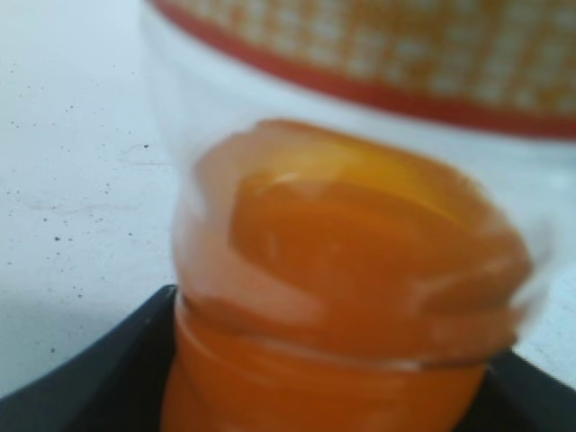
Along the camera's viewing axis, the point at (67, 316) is 0.173 meters out.
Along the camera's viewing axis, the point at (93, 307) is 0.178 meters out.
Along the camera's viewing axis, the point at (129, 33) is 0.367 meters out.
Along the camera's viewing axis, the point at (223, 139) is 0.265 meters out.
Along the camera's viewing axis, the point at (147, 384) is 0.086 meters out.
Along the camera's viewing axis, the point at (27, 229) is 0.201 meters out.
